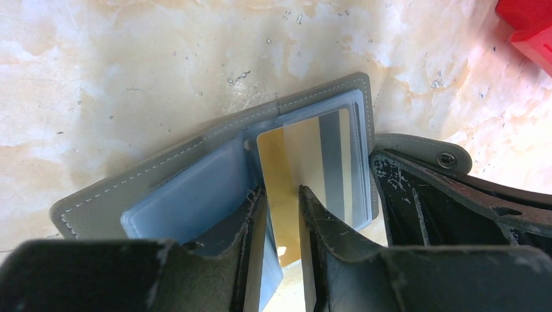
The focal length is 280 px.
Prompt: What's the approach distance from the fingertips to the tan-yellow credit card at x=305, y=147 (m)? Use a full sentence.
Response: Moving straight along its axis, the tool tip reaches the level of the tan-yellow credit card at x=305, y=147 after 0.016 metres.

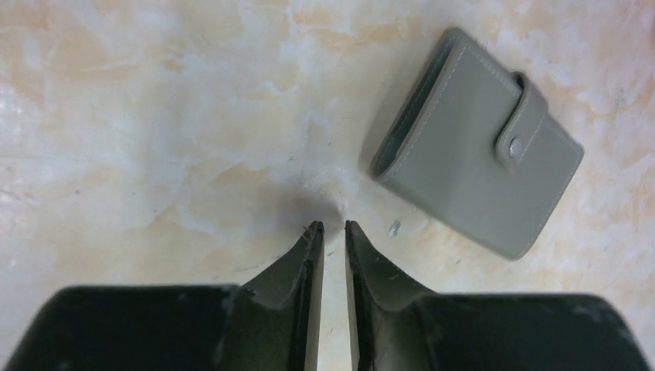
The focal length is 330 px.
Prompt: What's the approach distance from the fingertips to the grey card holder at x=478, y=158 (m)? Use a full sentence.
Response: Moving straight along its axis, the tool tip reaches the level of the grey card holder at x=478, y=158 after 0.031 metres.

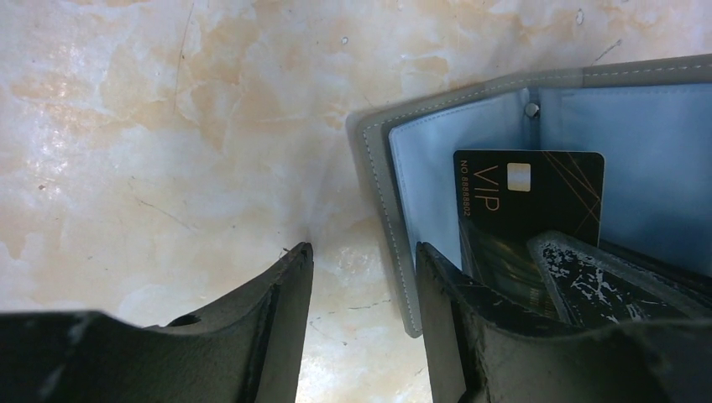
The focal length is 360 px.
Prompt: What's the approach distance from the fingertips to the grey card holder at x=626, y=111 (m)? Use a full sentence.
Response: Moving straight along its axis, the tool tip reaches the level of the grey card holder at x=626, y=111 after 0.016 metres.

